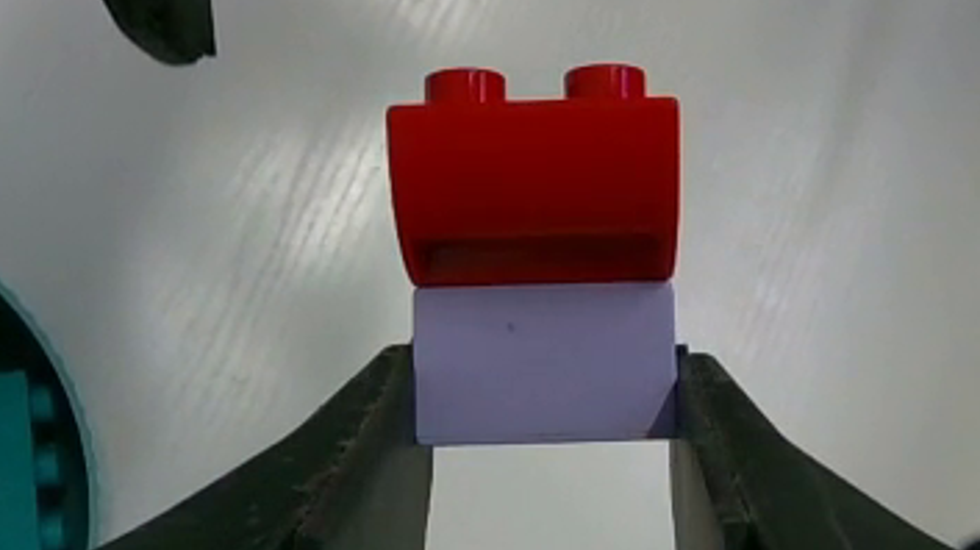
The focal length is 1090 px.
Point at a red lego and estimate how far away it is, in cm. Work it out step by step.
Position in the image: (514, 190)
Edges: (391, 179), (677, 171)
Size in pixels = sqrt((677 - 391)^2 + (179 - 171)^2) = 286 px
Real size ≈ 3.1 cm
Distance from the camera = focal length * real size / size in pixels = 1090 * 3.1 / 286 = 11.8 cm
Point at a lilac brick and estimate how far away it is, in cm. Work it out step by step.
Position in the image: (514, 362)
Edges: (414, 367), (675, 360)
Size in pixels = sqrt((675 - 414)^2 + (367 - 360)^2) = 261 px
Real size ≈ 3.1 cm
Distance from the camera = focal length * real size / size in pixels = 1090 * 3.1 / 261 = 12.9 cm
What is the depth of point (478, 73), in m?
0.122
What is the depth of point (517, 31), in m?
0.391
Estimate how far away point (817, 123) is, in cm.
42.7
